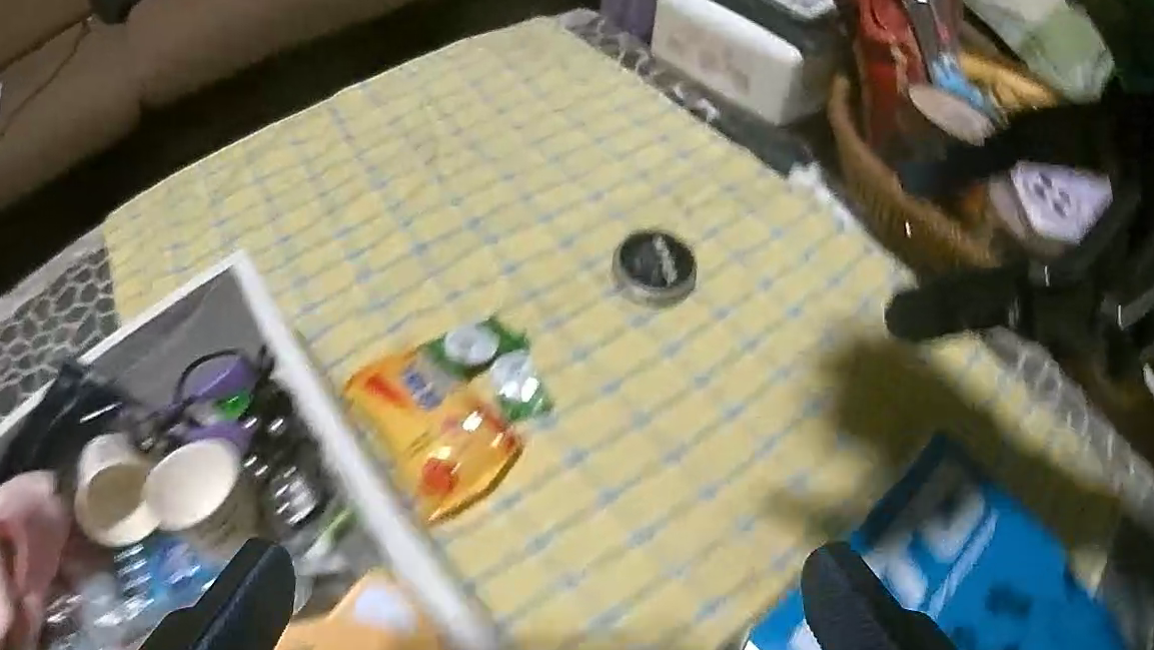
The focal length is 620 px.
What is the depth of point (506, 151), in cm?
50.2
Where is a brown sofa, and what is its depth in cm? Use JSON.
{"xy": [246, 2], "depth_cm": 81.8}
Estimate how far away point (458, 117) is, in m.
0.534
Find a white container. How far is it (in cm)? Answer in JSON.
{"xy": [738, 49], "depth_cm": 47.5}
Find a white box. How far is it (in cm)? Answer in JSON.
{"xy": [339, 443], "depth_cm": 24.3}
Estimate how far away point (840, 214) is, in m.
0.446
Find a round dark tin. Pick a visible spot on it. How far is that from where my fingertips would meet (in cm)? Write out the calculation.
Where the fingertips would meet: at (549, 524), depth ≈ 13.1 cm
Round dark tin: at (653, 264), depth ≈ 41.1 cm
Ahead = object depth − fingertip depth = 41.1 − 13.1 = 28.0 cm
Right of the fingertips ≈ 7.0 cm
Down from the fingertips ≈ -10.1 cm
Straight-line distance = √(ahead² + right² + down²) = √(28.0² + 7.0² + (-10.1)²) = 30.6 cm
